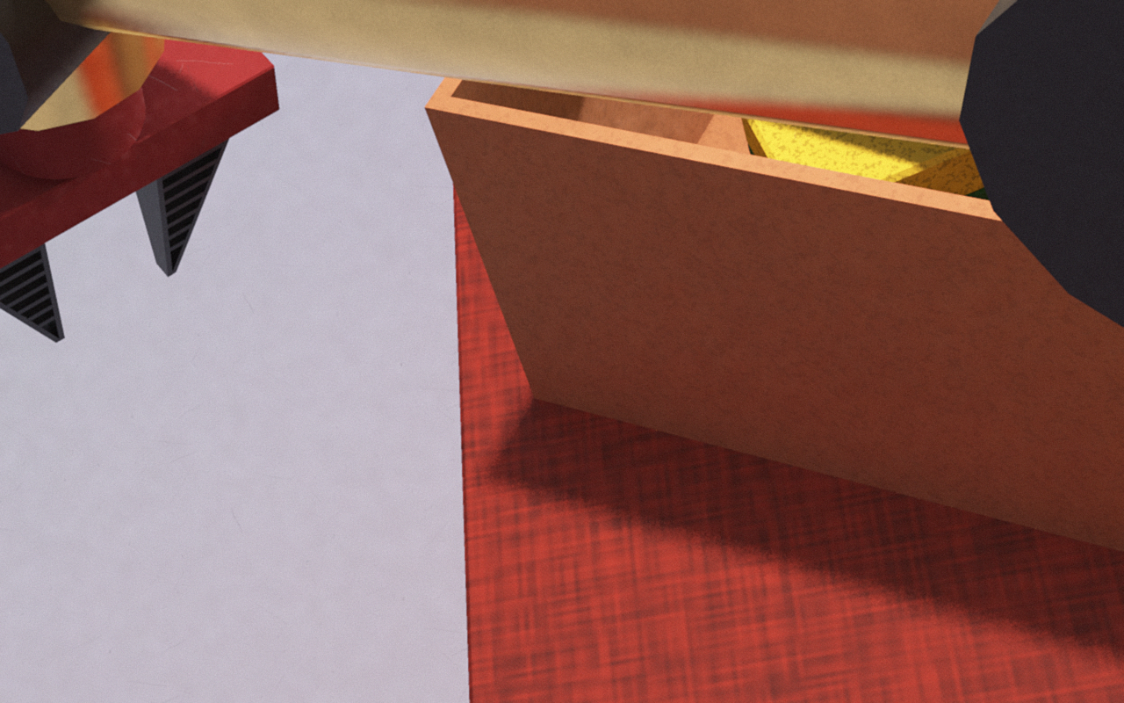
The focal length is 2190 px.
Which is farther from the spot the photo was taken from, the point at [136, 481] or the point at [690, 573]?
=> The point at [136, 481]
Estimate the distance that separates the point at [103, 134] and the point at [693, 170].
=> 7.9 inches
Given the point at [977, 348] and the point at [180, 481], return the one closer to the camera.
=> The point at [977, 348]
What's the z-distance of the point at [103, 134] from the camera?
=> 29.4 inches
